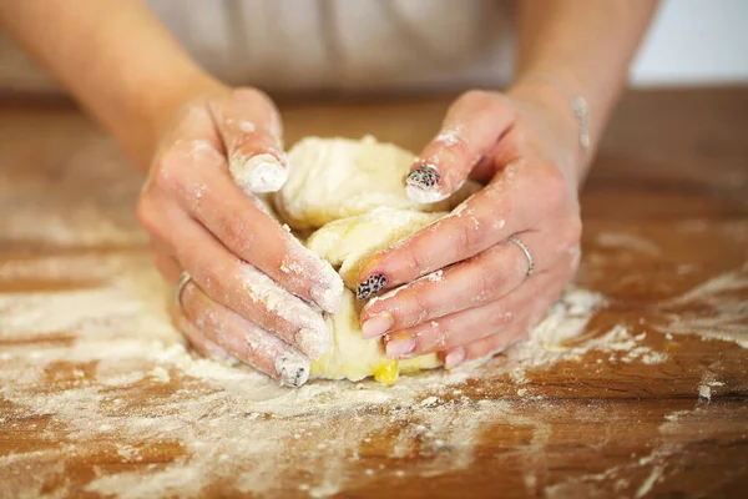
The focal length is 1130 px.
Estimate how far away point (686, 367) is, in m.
0.49
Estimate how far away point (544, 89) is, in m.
0.56
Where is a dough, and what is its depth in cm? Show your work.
Location: (355, 236)
Endpoints: (348, 139), (365, 376)
Span in the image = √((365 − 348)² + (376 − 139)²) = 238 px
True span ≈ 10.5 cm
Depth = focal length × true span ÷ span in the image = 1130 × 10.5 ÷ 238 = 49.9 cm
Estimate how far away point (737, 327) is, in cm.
51.7
